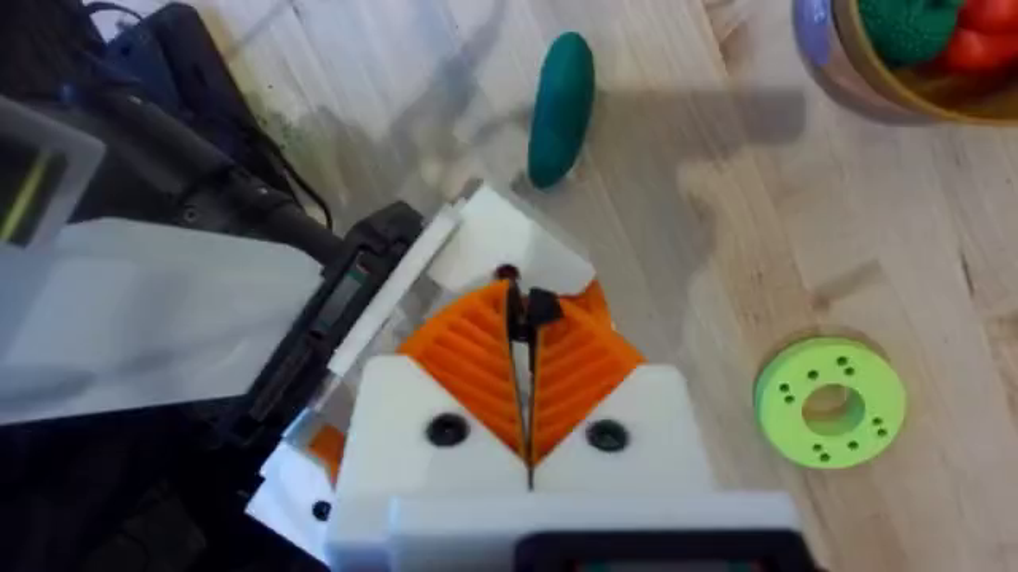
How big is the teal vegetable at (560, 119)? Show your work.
True size: about 8.9 cm
Opposite edges: (549, 187), (576, 33)
Size in the image = sqrt((576 - 549)^2 + (187 - 33)^2) = 156 px
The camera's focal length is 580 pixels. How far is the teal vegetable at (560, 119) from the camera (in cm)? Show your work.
Distance from the camera = focal length * true size / size in the image = 580 * 8.9 / 156 = 33.1 cm
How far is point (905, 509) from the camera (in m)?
0.404
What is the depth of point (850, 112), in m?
0.342
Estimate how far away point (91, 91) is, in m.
0.218
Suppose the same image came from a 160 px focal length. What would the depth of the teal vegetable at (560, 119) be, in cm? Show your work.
Distance from the camera = focal length * true size / size in the image = 160 * 8.9 / 156 = 9.1 cm
